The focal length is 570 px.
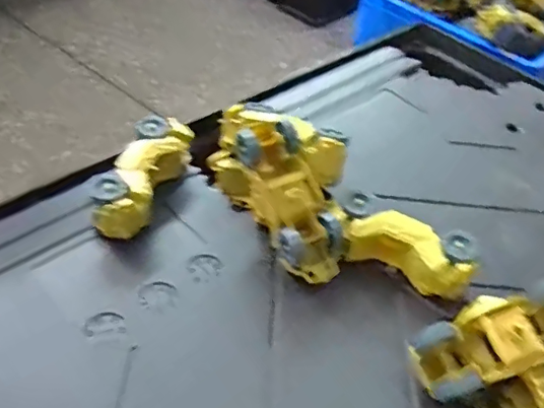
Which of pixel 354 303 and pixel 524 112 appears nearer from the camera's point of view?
pixel 354 303

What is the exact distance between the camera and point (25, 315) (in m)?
0.55

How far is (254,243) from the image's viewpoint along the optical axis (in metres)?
0.63

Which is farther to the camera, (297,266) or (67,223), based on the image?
(67,223)

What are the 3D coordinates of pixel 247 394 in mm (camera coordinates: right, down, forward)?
(-22, 171, 508)

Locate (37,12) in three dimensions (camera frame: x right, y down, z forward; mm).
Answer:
(-635, -517, 1527)

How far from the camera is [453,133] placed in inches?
32.16

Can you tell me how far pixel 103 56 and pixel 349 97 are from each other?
0.62 meters

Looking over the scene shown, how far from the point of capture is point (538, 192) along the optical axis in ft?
2.39

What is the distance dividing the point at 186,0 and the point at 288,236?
88.0 centimetres

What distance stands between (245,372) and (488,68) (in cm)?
67.9

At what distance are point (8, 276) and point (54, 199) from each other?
111 millimetres

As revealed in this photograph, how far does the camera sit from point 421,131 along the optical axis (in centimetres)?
81.7

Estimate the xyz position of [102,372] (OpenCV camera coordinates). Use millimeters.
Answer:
(-156, 155, 519)

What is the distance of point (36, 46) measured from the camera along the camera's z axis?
1.16 m

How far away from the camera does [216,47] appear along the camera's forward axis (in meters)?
1.33

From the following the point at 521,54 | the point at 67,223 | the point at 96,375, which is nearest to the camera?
the point at 96,375

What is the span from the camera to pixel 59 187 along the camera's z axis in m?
0.67

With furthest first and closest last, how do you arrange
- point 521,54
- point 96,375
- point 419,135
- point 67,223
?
1. point 521,54
2. point 419,135
3. point 67,223
4. point 96,375

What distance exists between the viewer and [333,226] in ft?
1.89

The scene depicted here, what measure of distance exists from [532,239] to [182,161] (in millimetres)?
430

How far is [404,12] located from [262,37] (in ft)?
1.22

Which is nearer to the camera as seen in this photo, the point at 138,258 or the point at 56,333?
the point at 56,333
